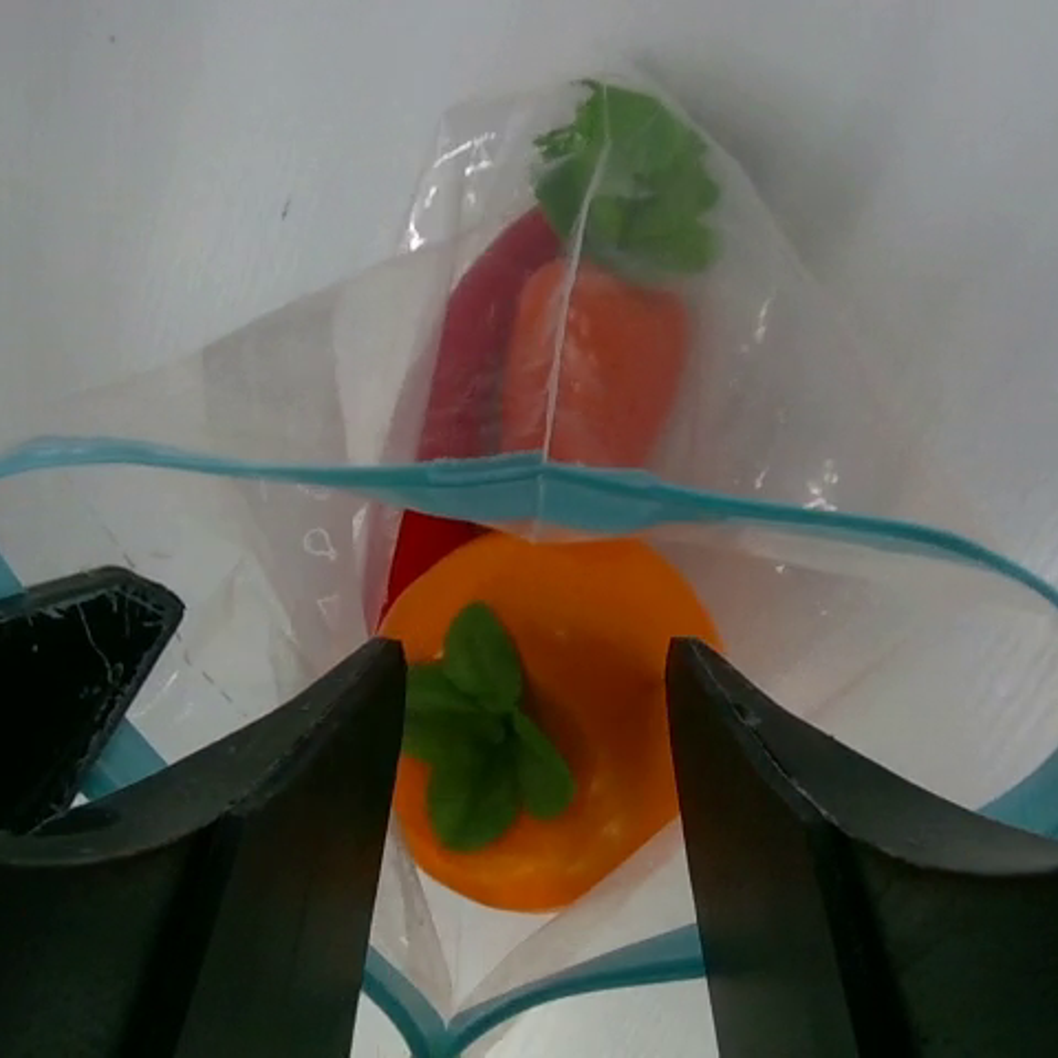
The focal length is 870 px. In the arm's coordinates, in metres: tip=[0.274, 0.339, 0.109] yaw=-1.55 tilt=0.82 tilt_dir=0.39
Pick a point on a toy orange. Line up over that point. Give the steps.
Toy orange: pixel (578, 607)
Where the gripper would land: (533, 653)
Error right in the picture: about 0.006 m
Error up in the picture: about 0.007 m
Picture right, in the arm's axes = (cos(yaw), sin(yaw)) = (cos(-1.55), sin(-1.55)) = (0.021, -1.000)
Picture up, in the arm's axes = (-sin(yaw), cos(yaw)) = (1.000, 0.021)
Move = error right * picture right + error up * picture up = 0.006 * (0.021, -1.000) + 0.007 * (1.000, 0.021) = (0.007, -0.006) m
Goal = tip + move = (0.274, 0.339) + (0.007, -0.006) = (0.281, 0.333) m
Length of the move = sqrt(0.007^2 + (-0.006)^2) = 0.009 m
Lined up before the move (within 0.02 m)? 0.009 < 0.02, so yes
